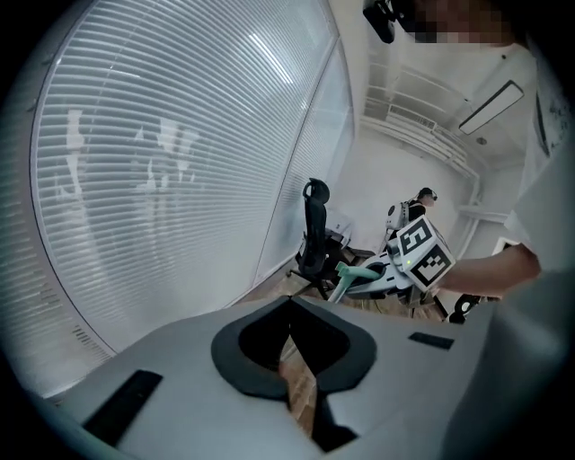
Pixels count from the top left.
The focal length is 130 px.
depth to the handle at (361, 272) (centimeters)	23
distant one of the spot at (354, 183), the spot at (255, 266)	spot at (354, 183)
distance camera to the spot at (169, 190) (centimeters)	34
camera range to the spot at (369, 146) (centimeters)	245
